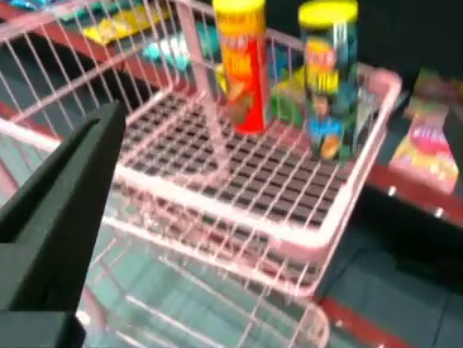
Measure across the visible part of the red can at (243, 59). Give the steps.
Actual size ≈ 6.0 cm
Endpoints: (222, 59), (265, 59)
Size in the image = 265 - 222 = 43 px
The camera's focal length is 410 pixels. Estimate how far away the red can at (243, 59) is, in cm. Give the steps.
Depth = focal length × actual size / size in the image = 410 × 6.0 / 43 = 57.2 cm
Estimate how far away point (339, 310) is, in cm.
94.1
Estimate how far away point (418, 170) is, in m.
0.711
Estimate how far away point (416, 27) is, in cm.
86.7
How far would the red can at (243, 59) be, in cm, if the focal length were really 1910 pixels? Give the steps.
Depth = focal length × actual size / size in the image = 1910 × 6.0 / 43 = 266.5 cm
